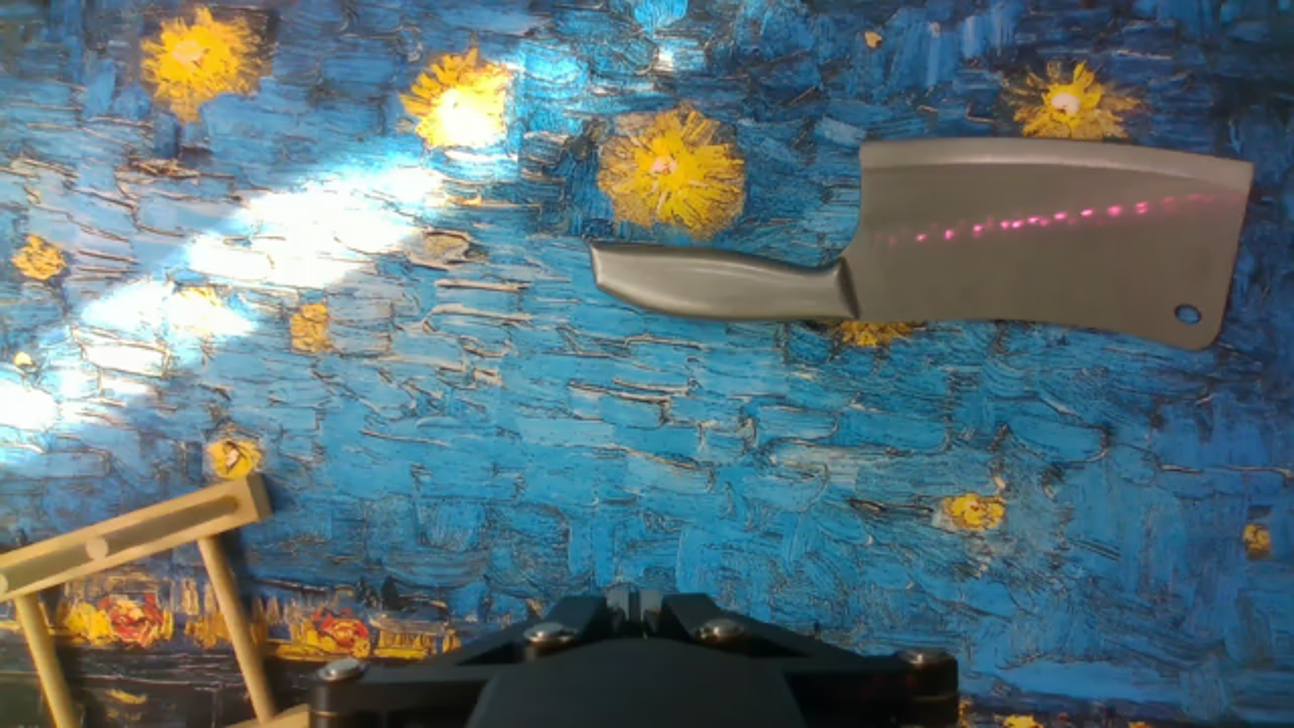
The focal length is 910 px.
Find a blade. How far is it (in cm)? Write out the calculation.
Location: (1076, 233)
Endpoints: (861, 221), (1233, 252)
Size in pixels = √((1233 - 861)² + (252 - 221)²) = 373 px
Physical size ≈ 16.5 cm
Distance from the camera = focal length × physical size / size in pixels = 910 × 16.5 / 373 = 40.3 cm
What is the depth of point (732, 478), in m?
0.424
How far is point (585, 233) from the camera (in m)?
0.425
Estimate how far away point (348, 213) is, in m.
0.429
